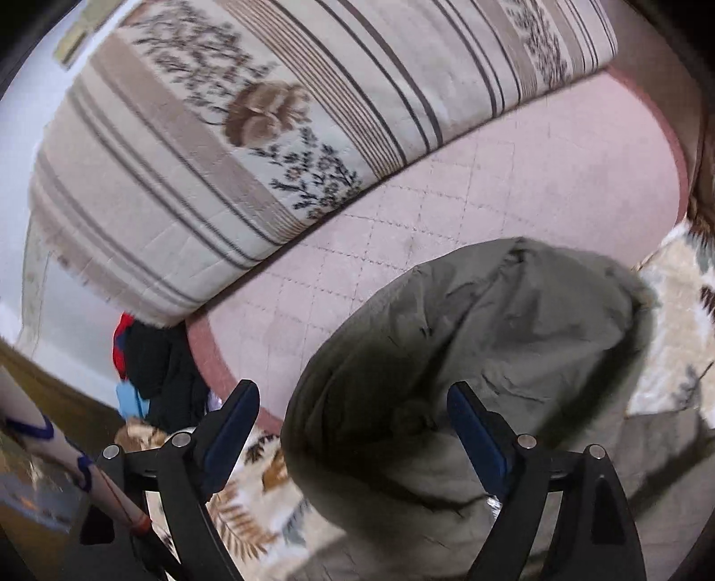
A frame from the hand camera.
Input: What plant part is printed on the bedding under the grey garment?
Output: Leaves
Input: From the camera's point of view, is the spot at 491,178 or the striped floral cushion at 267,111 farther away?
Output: the spot at 491,178
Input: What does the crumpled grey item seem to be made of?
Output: It seems to be made of a thin woven fabric.
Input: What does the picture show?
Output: A two-fingered gripper is over a crumpled grey garment on leaf-print bedding, with a pink quilted piece and a striped floral cushion behind it.
